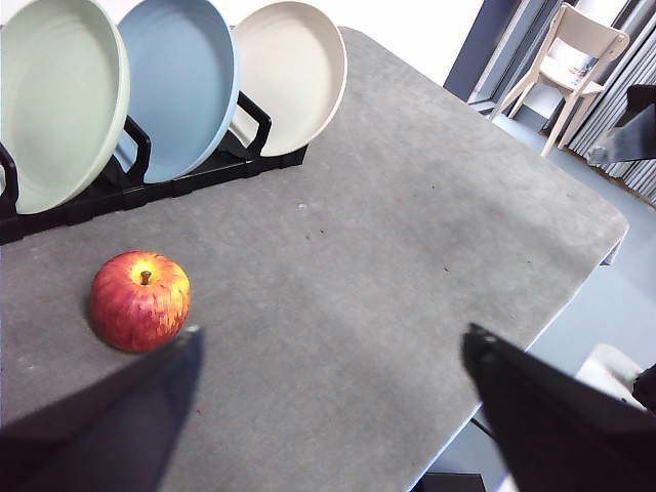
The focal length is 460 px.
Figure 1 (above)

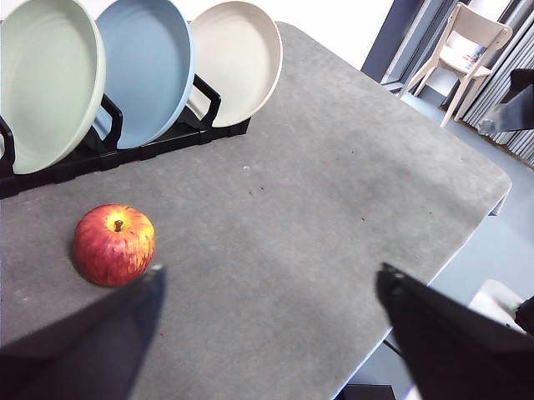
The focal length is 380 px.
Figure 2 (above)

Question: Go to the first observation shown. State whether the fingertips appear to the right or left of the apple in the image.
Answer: Right

